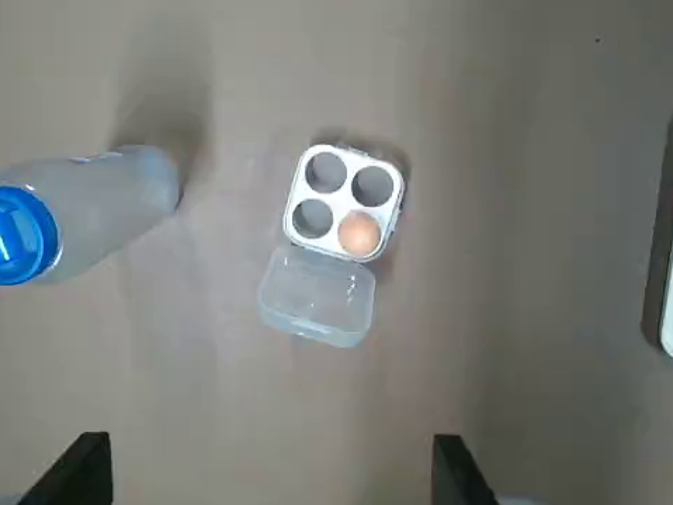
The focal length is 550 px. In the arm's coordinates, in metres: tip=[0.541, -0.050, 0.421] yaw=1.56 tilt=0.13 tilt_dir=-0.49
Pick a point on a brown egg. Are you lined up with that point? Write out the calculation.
Brown egg: at (360, 229)
Spot straight below the gripper: (327, 219)
Offset right in the picture ≈ 0.033 m
Offset up in the picture ≈ -0.006 m
Picture right, in the arm's axes = (cos(yaw), sin(yaw)) = (cos(1.56), sin(1.56)) = (0.011, 1.000)
Picture up, in the arm's axes = (-sin(yaw), cos(yaw)) = (-1.000, 0.011)
Move = offset right × picture right + offset up × picture up = 0.033 × (0.011, 1.000) + (-0.006) × (-1.000, 0.011) = (0.006, 0.033) m
Goal = tip + move = (0.541, -0.050) + (0.006, 0.033) = (0.547, -0.017) m
Length of the move = √(0.006² + 0.033²) = 0.034 m
Lined up (within 0.02 m)? 0.034 ≥ 0.02, so no
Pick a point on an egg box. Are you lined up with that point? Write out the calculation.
Egg box: at (316, 291)
Spot straight below the gripper: (327, 219)
Offset right in the picture ≈ -0.007 m
Offset up in the picture ≈ -0.061 m
Picture right, in the arm's axes = (cos(yaw), sin(yaw)) = (cos(1.56), sin(1.56)) = (0.011, 1.000)
Picture up, in the arm's axes = (-sin(yaw), cos(yaw)) = (-1.000, 0.011)
Move = offset right × picture right + offset up × picture up = -0.007 × (0.011, 1.000) + (-0.061) × (-1.000, 0.011) = (0.061, -0.008) m
Goal = tip + move = (0.541, -0.050) + (0.061, -0.008) = (0.602, -0.058) m
Length of the move = √(0.061² + (-0.008)²) = 0.062 m
Lined up (within 0.02 m)? 0.062 ≥ 0.02, so no
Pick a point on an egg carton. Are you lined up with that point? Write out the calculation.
Egg carton: at (340, 180)
Spot straight below the gripper: (327, 219)
Offset right in the picture ≈ 0.014 m
Offset up in the picture ≈ 0.038 m
Picture right, in the arm's axes = (cos(yaw), sin(yaw)) = (cos(1.56), sin(1.56)) = (0.011, 1.000)
Picture up, in the arm's axes = (-sin(yaw), cos(yaw)) = (-1.000, 0.011)
Move = offset right × picture right + offset up × picture up = 0.014 × (0.011, 1.000) + 0.038 × (-1.000, 0.011) = (-0.038, 0.014) m
Goal = tip + move = (0.541, -0.050) + (-0.038, 0.014) = (0.503, -0.036) m
Length of the move = √((-0.038)² + 0.014²) = 0.040 m
Lined up (within 0.02 m)? 0.040 ≥ 0.02, so no
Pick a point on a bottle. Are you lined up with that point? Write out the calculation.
Bottle: at (44, 218)
Spot straight below the gripper: (327, 219)
Offset right in the picture ≈ -0.171 m
Offset up in the picture ≈ 0.033 m
Picture right, in the arm's axes = (cos(yaw), sin(yaw)) = (cos(1.56), sin(1.56)) = (0.011, 1.000)
Picture up, in the arm's axes = (-sin(yaw), cos(yaw)) = (-1.000, 0.011)
Move = offset right × picture right + offset up × picture up = -0.171 × (0.011, 1.000) + 0.033 × (-1.000, 0.011) = (-0.035, -0.171) m
Goal = tip + move = (0.541, -0.050) + (-0.035, -0.171) = (0.506, -0.221) m
Length of the move = √((-0.035)² + (-0.171)²) = 0.175 m
Lined up (within 0.02 m)? 0.175 ≥ 0.02, so no
